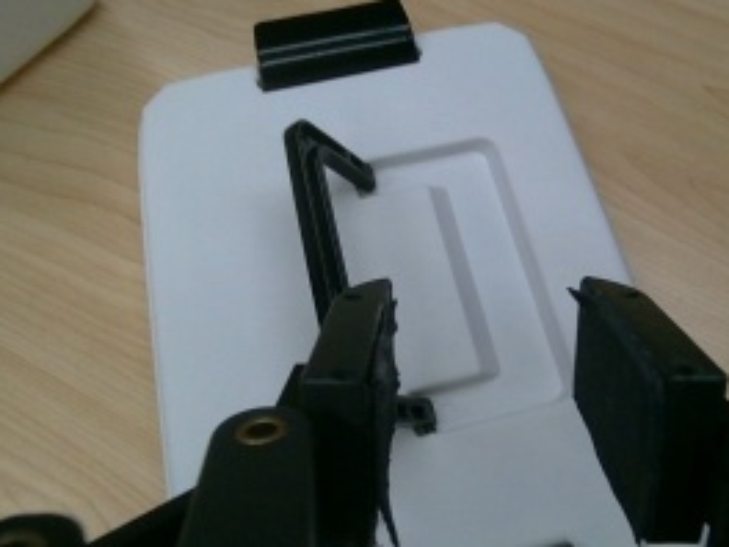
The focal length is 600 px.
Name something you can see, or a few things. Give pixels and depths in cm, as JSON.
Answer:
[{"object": "lid", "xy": [269, 313], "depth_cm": 23.4}]

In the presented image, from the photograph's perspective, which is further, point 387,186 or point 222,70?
point 222,70

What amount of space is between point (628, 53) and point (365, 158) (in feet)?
0.47

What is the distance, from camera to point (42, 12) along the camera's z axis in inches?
11.59

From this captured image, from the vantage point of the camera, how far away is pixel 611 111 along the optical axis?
0.27 metres

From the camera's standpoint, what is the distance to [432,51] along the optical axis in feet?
0.91

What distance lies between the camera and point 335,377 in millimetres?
75

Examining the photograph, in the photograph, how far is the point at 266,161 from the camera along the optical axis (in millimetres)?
262

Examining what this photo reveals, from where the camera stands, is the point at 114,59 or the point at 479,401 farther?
the point at 114,59

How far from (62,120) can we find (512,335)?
22.7 centimetres

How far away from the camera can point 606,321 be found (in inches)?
3.33

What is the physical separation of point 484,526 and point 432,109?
173mm

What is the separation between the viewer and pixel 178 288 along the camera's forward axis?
0.796 ft

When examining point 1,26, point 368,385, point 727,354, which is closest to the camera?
point 368,385

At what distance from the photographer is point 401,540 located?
7.85 inches

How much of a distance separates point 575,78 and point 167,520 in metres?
0.27

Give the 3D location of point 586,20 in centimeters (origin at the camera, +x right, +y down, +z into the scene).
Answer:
(11.3, -12.8, 29.3)

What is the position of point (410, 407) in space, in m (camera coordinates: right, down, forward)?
(0.016, 0.047, 0.209)
